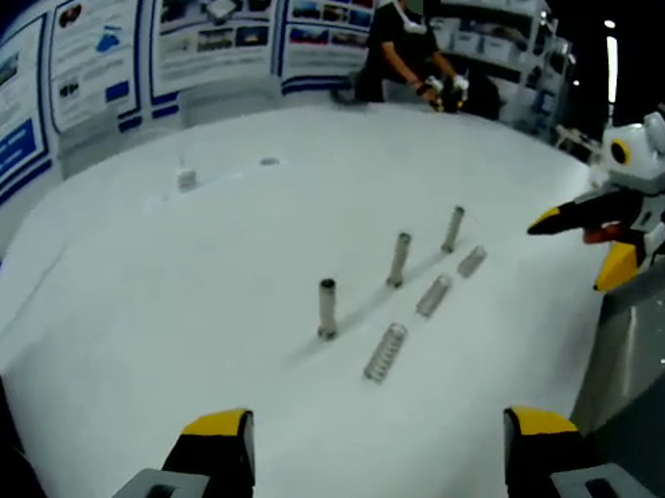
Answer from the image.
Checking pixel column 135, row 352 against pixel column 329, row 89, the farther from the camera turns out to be pixel column 329, row 89.
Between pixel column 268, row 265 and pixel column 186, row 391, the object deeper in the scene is pixel column 268, row 265.
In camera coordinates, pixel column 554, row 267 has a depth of 311 mm.
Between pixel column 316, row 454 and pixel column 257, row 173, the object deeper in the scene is pixel column 257, row 173.
